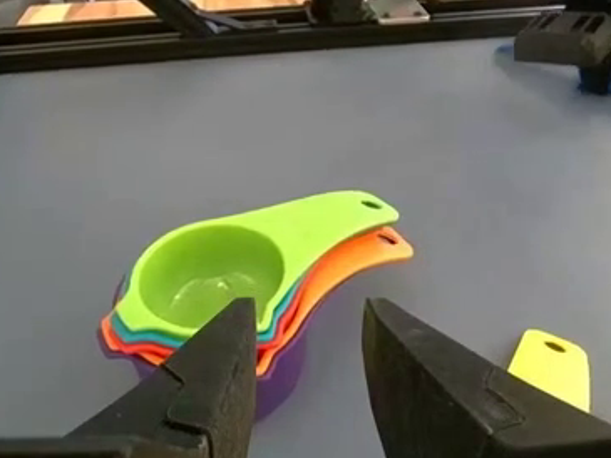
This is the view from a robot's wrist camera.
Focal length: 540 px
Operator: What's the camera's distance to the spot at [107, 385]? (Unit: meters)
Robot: 0.250 meters
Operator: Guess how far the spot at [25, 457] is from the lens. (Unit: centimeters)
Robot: 3.4 centimeters
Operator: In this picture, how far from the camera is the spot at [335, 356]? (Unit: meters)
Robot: 0.262 meters
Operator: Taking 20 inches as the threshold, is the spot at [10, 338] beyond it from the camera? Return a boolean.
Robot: false
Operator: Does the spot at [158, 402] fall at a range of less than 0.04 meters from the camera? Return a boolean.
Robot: false
